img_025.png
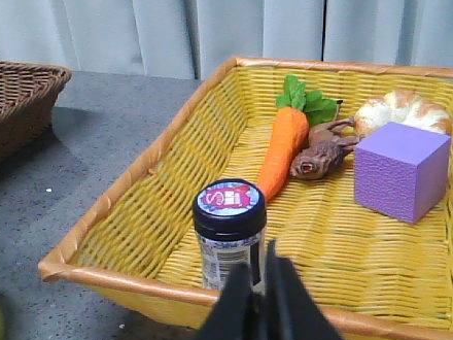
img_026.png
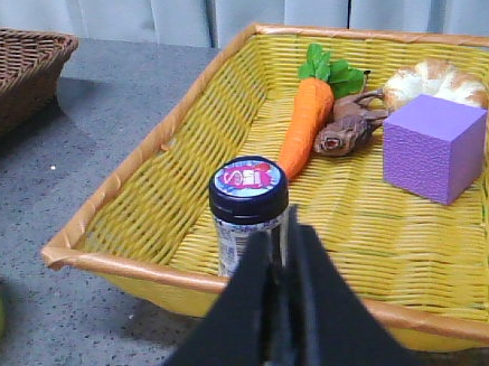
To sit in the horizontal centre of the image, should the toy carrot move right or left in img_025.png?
left
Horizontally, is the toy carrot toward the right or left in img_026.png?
right
